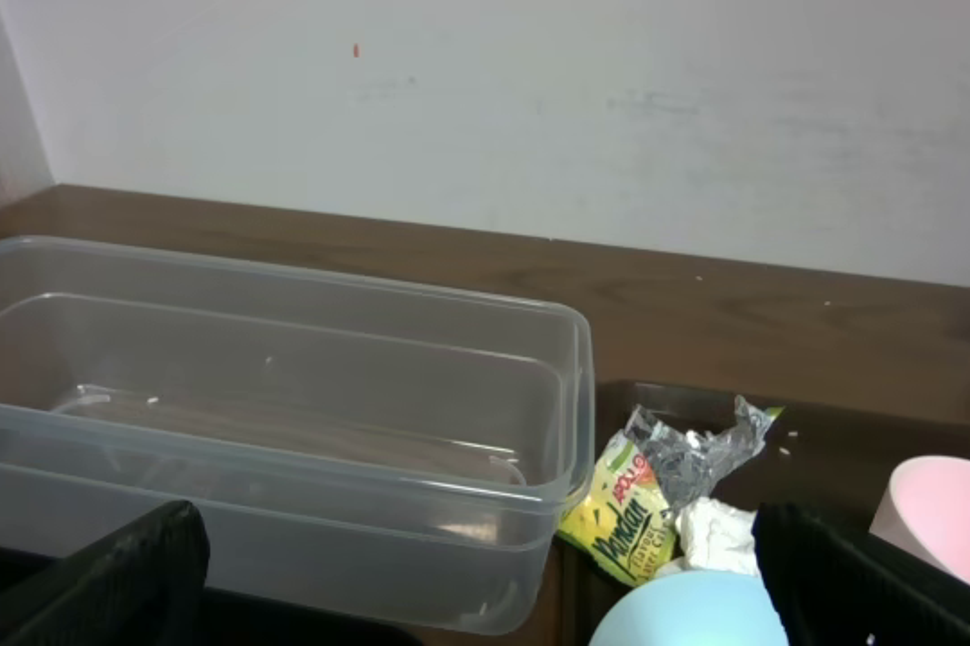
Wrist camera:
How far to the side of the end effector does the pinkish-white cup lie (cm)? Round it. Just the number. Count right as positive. 19
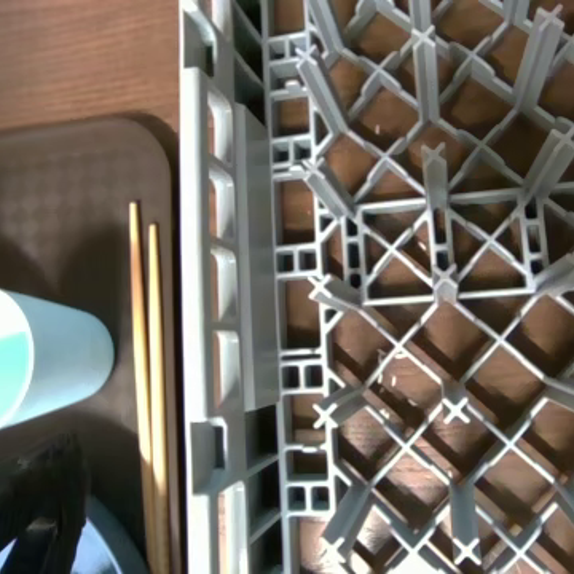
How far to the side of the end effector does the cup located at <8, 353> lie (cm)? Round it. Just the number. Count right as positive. -20
